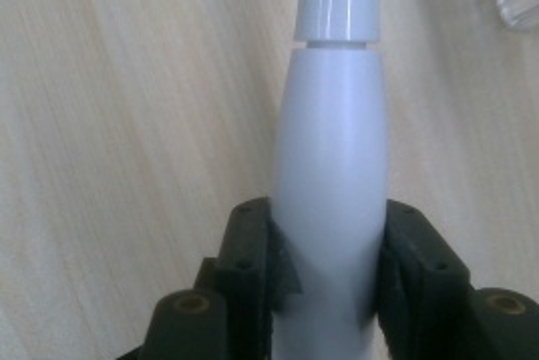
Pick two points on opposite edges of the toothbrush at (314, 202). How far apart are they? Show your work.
Actual size ≈ 2.3 cm
Endpoints: (272, 201), (384, 205)
Size in pixels = √((384 − 272)² + (205 − 201)²) = 112 px
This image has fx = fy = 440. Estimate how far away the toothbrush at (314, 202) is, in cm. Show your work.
Distance = focal length × actual size / size in pixels = 440 × 2.3 / 112 = 9.0 cm
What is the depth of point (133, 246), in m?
0.137
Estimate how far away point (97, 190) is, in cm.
13.4
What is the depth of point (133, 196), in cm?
13.5
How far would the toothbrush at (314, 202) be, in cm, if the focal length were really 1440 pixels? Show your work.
Distance = focal length × actual size / size in pixels = 1440 × 2.3 / 112 = 29.6 cm
